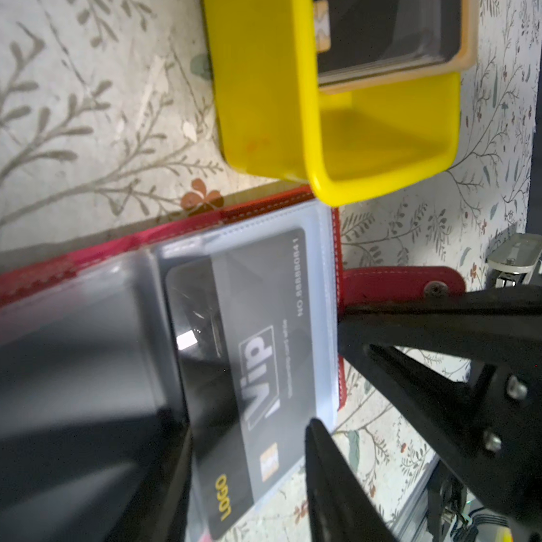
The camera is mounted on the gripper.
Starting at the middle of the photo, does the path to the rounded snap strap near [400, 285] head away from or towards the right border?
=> towards
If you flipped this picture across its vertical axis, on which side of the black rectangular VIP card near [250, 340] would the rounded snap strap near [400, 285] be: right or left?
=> left
